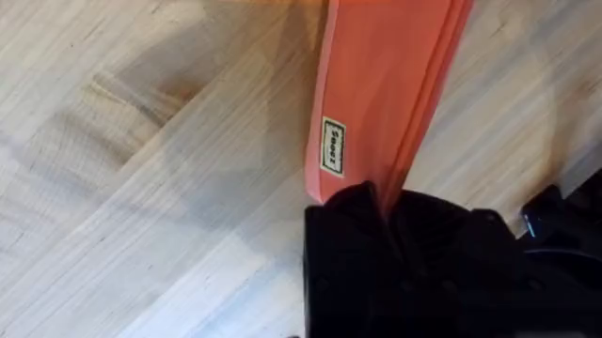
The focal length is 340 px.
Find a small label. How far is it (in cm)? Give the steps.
Pixel: (333, 130)
Opposite edges: (331, 173), (334, 121)
Size in pixels = √((334 - 331)² + (173 - 121)²) = 52 px
Real size ≈ 3.3 cm
Distance from the camera = focal length × real size / size in pixels = 340 × 3.3 / 52 = 21.6 cm
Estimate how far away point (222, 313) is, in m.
0.298
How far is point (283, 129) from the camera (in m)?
0.244
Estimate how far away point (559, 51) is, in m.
0.295
